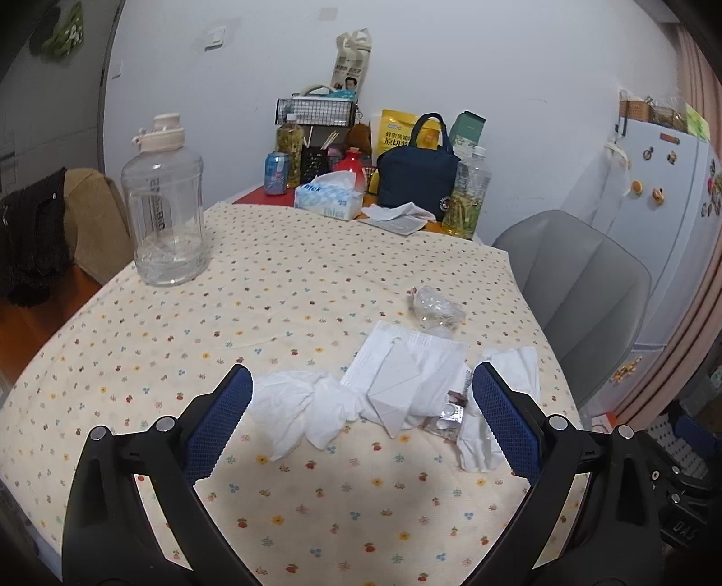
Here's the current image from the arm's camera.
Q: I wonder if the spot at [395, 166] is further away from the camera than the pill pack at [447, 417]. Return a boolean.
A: True
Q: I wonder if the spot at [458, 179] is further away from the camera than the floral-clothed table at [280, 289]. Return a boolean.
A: True
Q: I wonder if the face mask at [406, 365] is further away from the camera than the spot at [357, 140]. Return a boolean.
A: False
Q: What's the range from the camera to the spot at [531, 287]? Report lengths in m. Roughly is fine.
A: Approx. 0.64 m.
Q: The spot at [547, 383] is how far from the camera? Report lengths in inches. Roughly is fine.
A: Approx. 11 in.
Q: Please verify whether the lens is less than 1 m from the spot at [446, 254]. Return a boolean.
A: True
